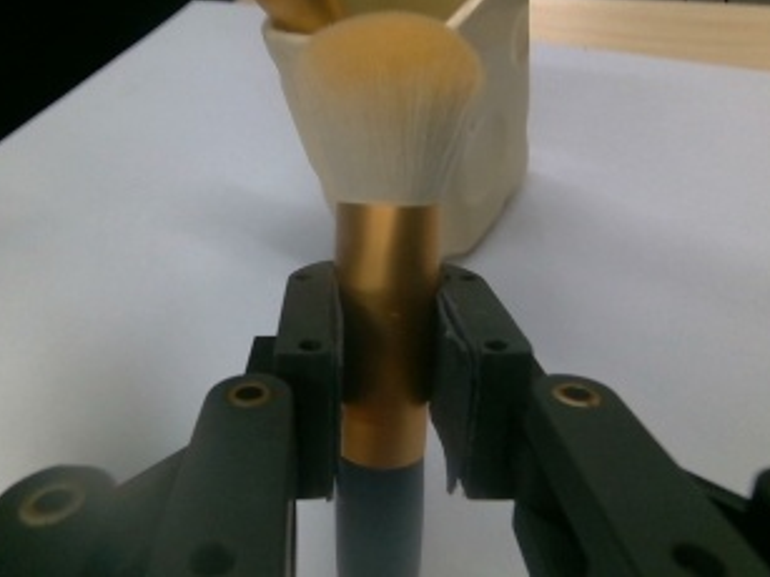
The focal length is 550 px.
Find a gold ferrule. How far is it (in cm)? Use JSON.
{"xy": [385, 232], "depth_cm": 7.9}
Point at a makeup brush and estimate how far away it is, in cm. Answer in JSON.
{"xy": [385, 68], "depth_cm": 7.4}
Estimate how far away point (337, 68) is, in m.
0.08
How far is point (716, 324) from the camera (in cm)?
20.1
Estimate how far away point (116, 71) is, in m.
0.49
